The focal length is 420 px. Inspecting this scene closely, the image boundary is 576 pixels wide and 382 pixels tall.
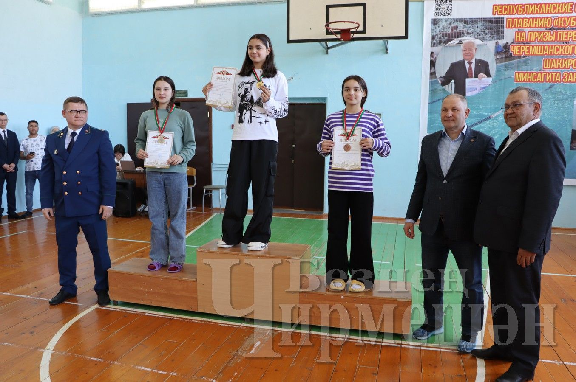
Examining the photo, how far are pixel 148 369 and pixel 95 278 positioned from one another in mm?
1301

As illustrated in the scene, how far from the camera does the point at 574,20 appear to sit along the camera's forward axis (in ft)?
20.9

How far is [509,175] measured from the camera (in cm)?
214

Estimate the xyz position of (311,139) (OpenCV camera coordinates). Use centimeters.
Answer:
(44, -95, 771)

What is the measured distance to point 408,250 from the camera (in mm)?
5031

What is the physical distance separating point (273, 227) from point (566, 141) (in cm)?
477

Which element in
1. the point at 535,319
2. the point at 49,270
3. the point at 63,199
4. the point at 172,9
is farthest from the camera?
the point at 172,9

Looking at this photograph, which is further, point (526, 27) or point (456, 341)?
point (526, 27)

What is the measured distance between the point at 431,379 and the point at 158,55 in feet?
24.8

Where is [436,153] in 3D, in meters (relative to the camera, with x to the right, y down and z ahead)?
(0.89, -0.23, 2.53)

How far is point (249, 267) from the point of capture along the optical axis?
287cm

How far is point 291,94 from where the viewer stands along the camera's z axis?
7.55 m

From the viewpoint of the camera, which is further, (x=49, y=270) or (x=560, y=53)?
(x=560, y=53)

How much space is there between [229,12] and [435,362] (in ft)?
22.9

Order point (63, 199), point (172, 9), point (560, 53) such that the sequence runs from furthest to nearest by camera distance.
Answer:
point (172, 9), point (560, 53), point (63, 199)

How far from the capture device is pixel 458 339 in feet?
8.93

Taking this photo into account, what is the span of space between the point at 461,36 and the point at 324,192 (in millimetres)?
3423

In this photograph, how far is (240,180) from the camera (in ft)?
9.50

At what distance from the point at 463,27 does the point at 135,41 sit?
5.95 metres

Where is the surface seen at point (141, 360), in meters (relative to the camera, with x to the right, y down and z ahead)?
(-0.84, 0.98, 2.42)

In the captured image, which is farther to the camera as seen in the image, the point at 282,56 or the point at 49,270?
the point at 282,56

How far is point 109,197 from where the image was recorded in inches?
125

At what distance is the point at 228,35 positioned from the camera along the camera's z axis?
7.67 meters
